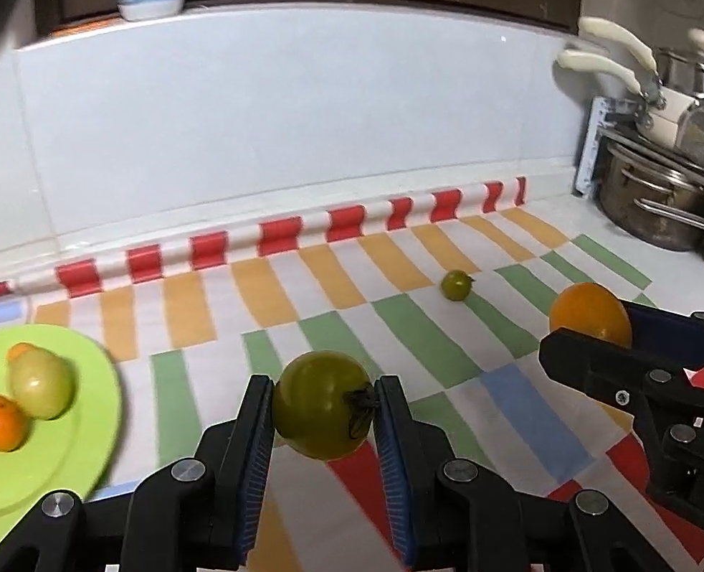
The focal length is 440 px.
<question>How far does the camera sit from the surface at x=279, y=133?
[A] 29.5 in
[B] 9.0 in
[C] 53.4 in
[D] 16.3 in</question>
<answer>D</answer>
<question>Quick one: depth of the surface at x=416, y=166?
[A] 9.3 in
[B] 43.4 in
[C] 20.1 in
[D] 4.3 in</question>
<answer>C</answer>
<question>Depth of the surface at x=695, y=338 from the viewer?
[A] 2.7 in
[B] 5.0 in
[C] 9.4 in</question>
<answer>B</answer>
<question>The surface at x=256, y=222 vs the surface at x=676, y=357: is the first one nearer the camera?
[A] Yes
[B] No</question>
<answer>B</answer>
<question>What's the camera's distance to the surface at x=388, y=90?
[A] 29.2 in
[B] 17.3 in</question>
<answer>B</answer>
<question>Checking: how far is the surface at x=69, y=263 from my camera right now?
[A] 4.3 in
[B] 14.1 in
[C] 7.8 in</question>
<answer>B</answer>
